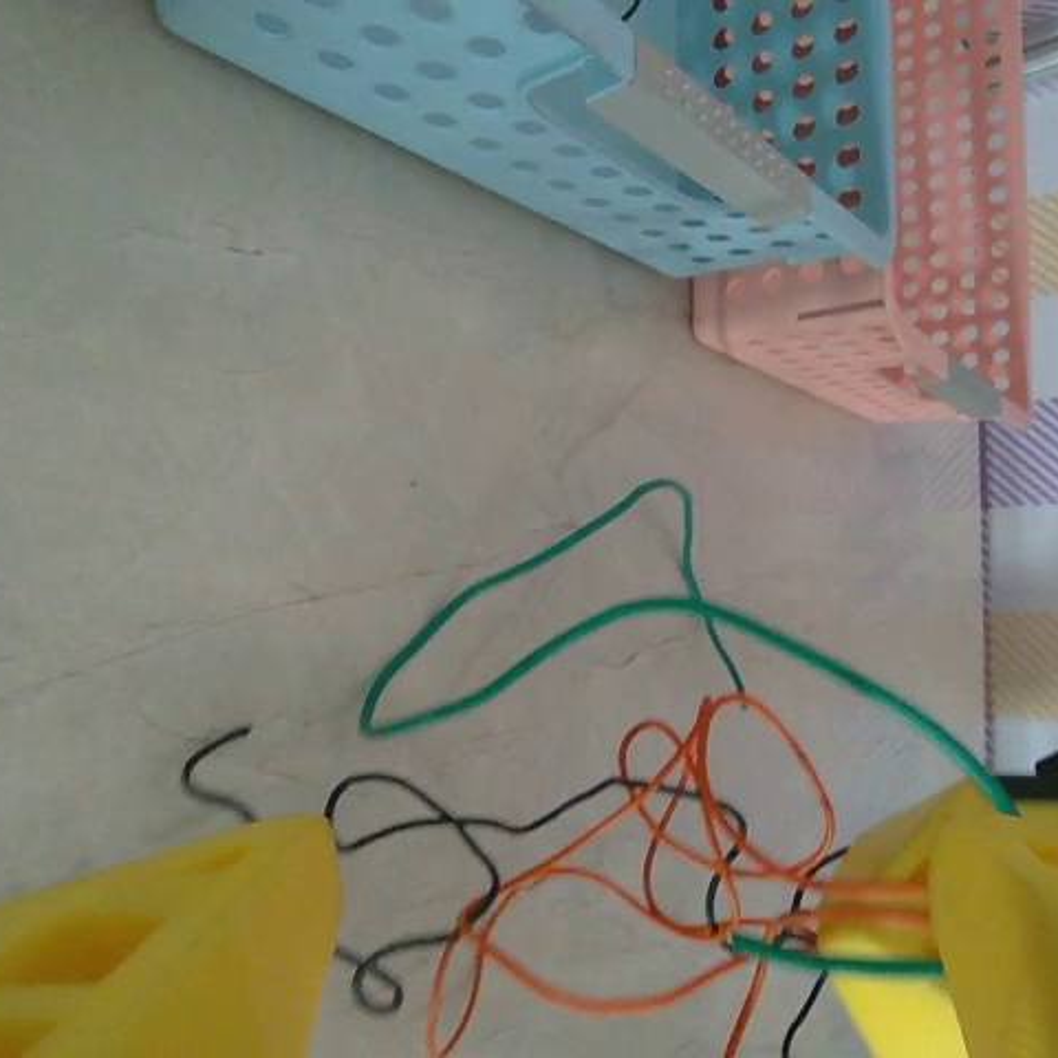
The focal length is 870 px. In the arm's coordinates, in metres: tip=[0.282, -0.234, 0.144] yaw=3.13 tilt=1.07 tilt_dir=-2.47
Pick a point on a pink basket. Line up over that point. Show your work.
Pink basket: at (904, 331)
Spot straight below the gripper: (96, 769)
Error right in the image ≈ 0.204 m
Error up in the image ≈ 0.128 m
Image right, in the arm's axes = (cos(yaw), sin(yaw)) = (cos(3.13), sin(3.13)) = (-1.000, 0.012)
Image up, in the arm's axes = (-sin(yaw), cos(yaw)) = (-0.012, -1.000)
Move = error right × image right + error up × image up = 0.204 × (-1.000, 0.012) + 0.128 × (-0.012, -1.000) = (-0.206, -0.126) m
New position = tip + move = (0.282, -0.234) + (-0.206, -0.126) = (0.076, -0.360) m
Distance to move = √((-0.206)² + (-0.126)²) = 0.241 m
Lined up to begin with (within 0.02 m)? 0.241 ≥ 0.02, so no
